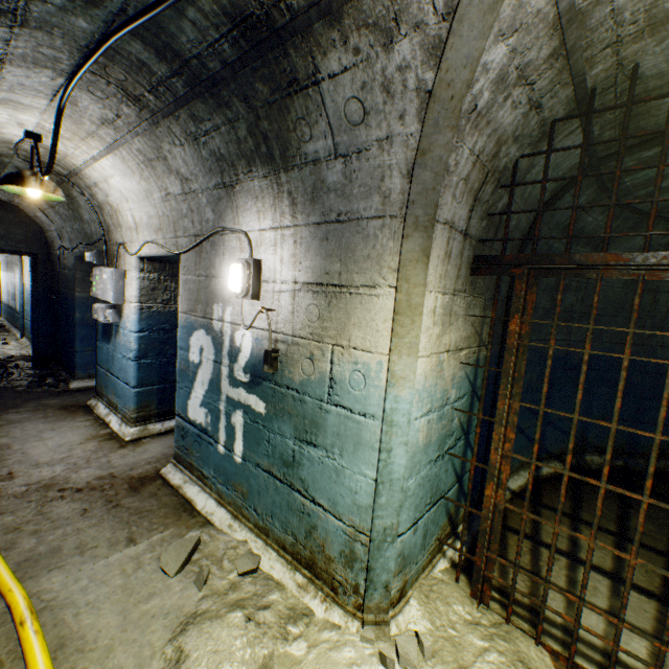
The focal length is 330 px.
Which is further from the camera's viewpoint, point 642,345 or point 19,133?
point 642,345

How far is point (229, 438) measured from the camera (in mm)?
2596

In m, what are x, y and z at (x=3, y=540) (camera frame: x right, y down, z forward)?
(-2.29, 1.43, 2.31)

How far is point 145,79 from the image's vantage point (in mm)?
1975

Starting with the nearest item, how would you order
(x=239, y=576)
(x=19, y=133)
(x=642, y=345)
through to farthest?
(x=239, y=576)
(x=19, y=133)
(x=642, y=345)

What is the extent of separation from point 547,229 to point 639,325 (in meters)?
2.43

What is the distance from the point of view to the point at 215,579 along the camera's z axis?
2143 millimetres

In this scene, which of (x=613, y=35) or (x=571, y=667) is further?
(x=571, y=667)

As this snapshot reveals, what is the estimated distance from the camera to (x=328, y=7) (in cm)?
127

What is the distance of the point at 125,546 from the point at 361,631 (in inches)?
67.9

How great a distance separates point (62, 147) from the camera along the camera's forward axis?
3.19m

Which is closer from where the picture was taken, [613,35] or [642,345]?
[613,35]

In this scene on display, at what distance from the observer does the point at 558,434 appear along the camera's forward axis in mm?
4066

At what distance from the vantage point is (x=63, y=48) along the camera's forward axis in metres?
1.81

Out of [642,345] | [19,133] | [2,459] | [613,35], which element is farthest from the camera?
[642,345]

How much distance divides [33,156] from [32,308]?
4589 mm

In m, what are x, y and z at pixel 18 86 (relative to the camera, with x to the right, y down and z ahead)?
(-2.07, -1.63, 2.19)

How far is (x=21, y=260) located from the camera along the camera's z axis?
336 inches

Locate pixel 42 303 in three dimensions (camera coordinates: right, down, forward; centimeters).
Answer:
(-554, -58, 634)

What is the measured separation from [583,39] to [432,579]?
2.88 m

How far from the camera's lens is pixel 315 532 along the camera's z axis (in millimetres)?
2016

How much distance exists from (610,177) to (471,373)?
6.51ft

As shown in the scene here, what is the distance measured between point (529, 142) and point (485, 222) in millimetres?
442
